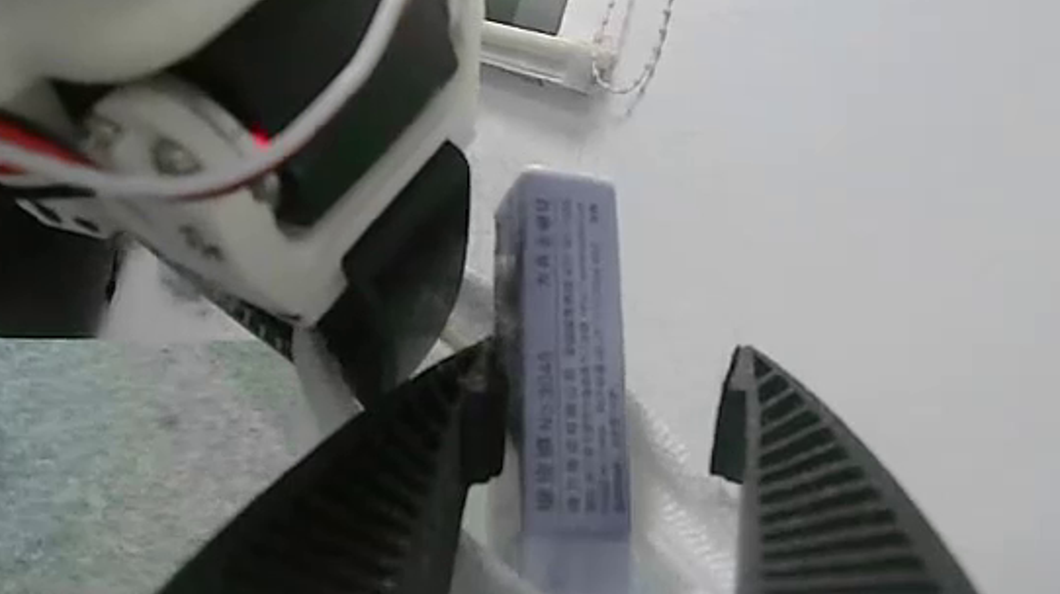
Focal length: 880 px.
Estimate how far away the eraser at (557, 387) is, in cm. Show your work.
Physical size ≈ 1.6 cm
Opposite edges: (514, 389), (625, 384)
Apparent size = √((625 - 514)² + (389 - 384)²) = 111 px
Depth = focal length × physical size / apparent size = 880 × 1.6 / 111 = 12.7 cm
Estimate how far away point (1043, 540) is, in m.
0.383
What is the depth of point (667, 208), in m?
0.558
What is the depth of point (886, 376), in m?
0.443
